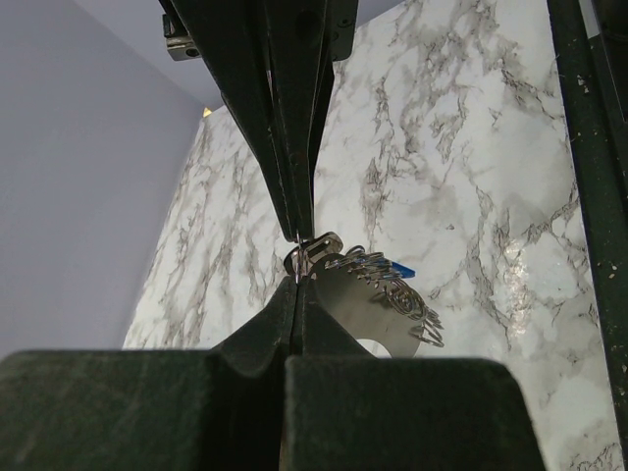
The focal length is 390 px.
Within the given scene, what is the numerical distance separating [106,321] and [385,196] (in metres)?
0.554

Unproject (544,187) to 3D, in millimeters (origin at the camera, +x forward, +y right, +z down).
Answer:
(335, 200, -46)

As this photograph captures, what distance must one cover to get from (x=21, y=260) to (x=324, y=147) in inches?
20.04

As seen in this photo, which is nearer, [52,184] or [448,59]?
[448,59]

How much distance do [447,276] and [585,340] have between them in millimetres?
116

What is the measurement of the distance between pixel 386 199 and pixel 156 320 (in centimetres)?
44.7

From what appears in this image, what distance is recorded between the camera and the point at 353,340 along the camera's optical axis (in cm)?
8.7

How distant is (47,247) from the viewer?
24.90 inches

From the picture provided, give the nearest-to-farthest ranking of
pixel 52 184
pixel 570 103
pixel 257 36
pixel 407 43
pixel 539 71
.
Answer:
pixel 257 36 < pixel 570 103 < pixel 539 71 < pixel 407 43 < pixel 52 184

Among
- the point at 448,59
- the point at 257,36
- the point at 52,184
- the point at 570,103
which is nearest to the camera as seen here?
the point at 257,36

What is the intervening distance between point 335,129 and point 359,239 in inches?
7.99

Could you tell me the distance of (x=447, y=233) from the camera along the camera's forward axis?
37.5 centimetres

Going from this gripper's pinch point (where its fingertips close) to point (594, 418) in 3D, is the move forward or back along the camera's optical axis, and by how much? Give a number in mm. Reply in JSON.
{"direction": "forward", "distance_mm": 101}

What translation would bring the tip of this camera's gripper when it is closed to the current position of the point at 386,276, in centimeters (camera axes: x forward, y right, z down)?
(4.4, 4.1, -0.1)

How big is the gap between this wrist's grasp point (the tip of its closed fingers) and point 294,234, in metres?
0.022

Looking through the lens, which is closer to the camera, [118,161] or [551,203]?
[551,203]

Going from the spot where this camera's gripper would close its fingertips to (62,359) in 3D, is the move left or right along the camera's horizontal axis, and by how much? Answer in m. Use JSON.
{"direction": "left", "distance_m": 0.016}

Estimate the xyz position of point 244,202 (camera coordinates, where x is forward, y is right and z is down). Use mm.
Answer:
(630, -118, -61)

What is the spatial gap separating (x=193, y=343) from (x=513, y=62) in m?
0.540

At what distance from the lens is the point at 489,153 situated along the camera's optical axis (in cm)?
38.5

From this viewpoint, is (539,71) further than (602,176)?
Yes

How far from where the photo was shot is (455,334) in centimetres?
32.9

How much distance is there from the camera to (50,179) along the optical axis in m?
0.653

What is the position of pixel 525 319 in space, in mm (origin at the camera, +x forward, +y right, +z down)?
(300, 165, 62)

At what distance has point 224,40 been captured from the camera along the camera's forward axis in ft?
0.356

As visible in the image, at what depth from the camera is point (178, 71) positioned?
2.801 feet

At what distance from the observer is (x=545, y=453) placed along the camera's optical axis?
258 mm
